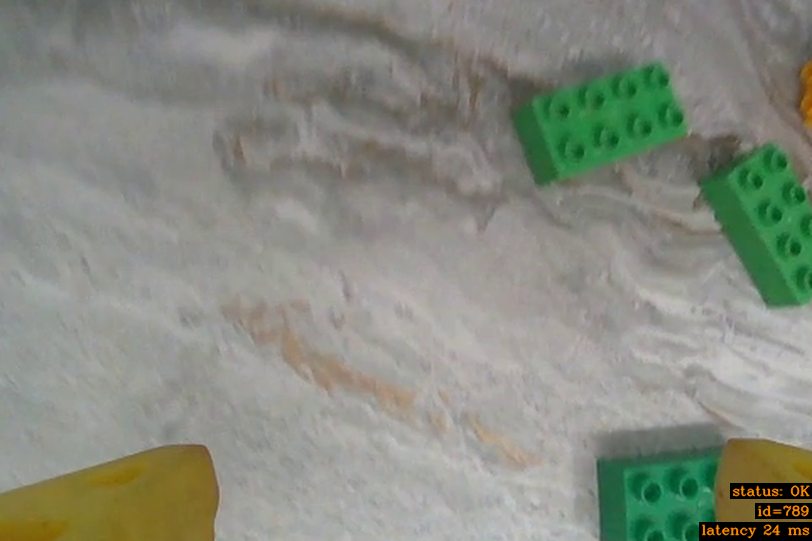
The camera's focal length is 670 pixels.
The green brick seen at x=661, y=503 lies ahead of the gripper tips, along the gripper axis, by 10.4 cm.
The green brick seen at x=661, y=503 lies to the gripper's right.
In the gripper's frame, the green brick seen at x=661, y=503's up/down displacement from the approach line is 12.0 cm down.
